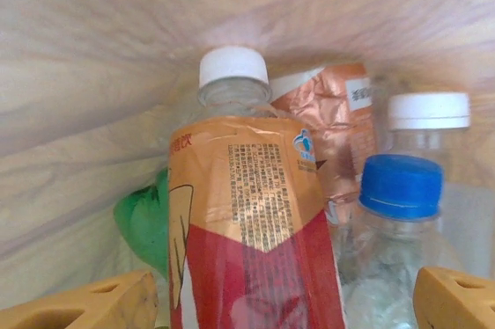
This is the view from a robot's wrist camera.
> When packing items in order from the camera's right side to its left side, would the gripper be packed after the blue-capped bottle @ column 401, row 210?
Yes
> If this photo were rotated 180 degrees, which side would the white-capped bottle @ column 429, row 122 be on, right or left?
Left
